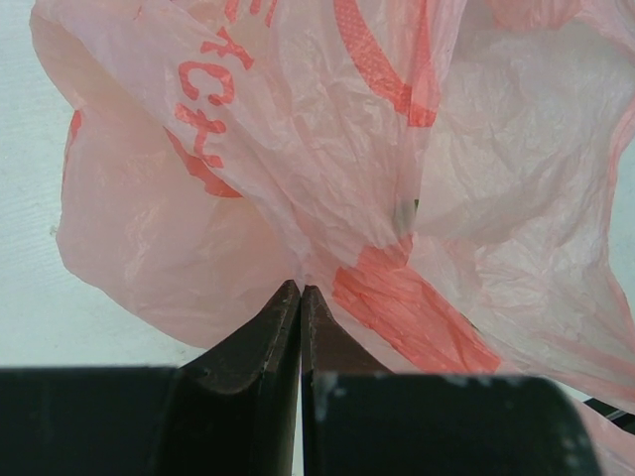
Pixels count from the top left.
Not the pixel distance, the real one: how far is the spot at <536, 309> from the spot at <13, 80>?
=> about 0.396 metres
Say the depth of the spot at <498, 317>.
=> about 0.328 metres
Camera distance of the spot at <601, 340>?
=> about 0.349 metres
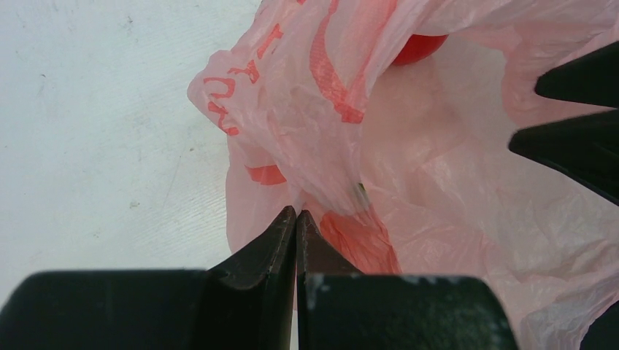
Not the pixel distance, the real one: how far is the spot at <442, 207> from the spot at <243, 270>?
=> about 0.263 metres
Say the depth of the spot at <243, 270>.
=> about 0.077 metres
Camera distance of the spot at <225, 187>?
=> about 0.293 metres
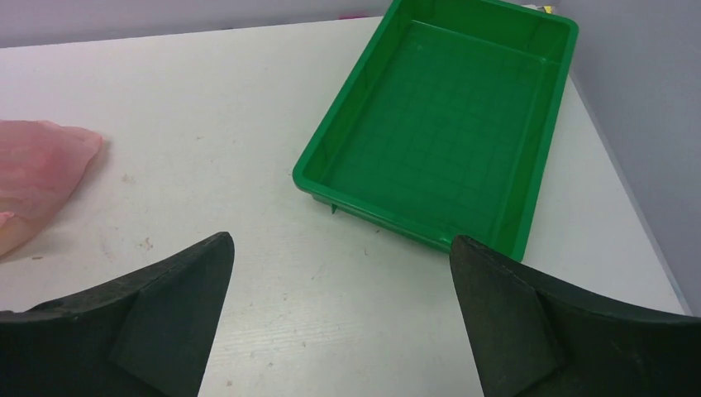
Not the pixel distance, the real one: how far is the spot at <498, 313> from the spot at <669, 278>?
=> about 0.431 metres
Say the depth of the spot at <328, 255>.
=> about 0.407 metres
Camera distance of the spot at <258, 290>?
=> about 0.392 metres
